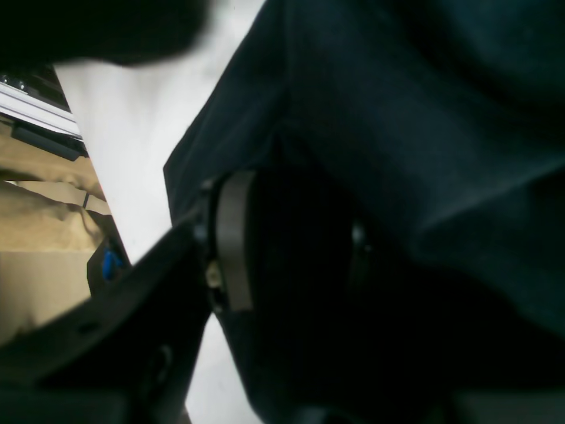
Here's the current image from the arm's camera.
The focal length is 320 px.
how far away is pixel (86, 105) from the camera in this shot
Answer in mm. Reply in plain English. From the lens, pixel (86, 105) is about 313 millimetres away.
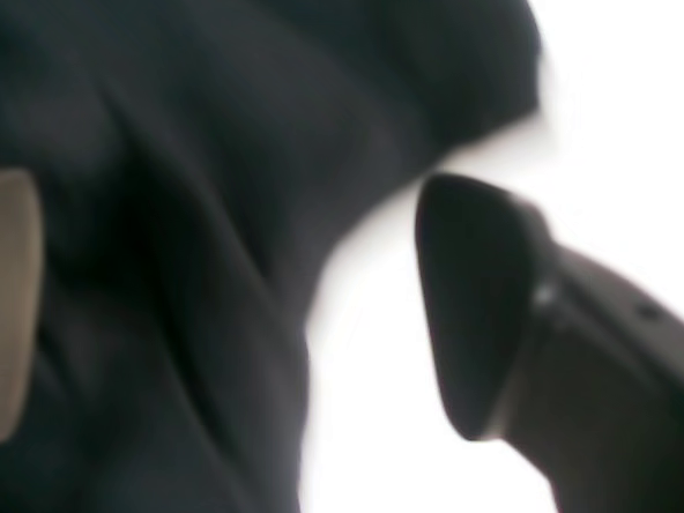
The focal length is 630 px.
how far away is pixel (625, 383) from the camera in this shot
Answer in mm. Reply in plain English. From the lens, pixel (625, 383) is about 70 millimetres away.
